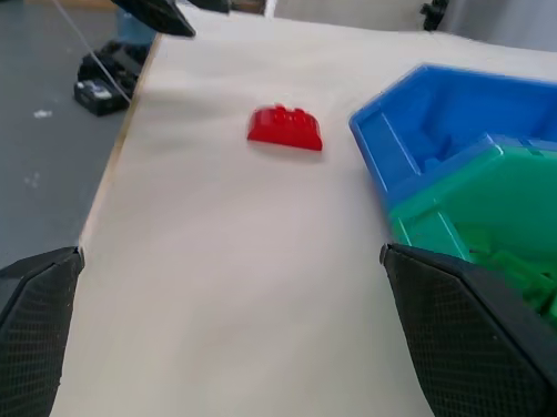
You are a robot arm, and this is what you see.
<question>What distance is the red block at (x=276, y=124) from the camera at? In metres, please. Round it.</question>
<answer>0.34 m.</answer>
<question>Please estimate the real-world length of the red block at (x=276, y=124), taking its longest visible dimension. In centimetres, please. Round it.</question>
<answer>5 cm.</answer>
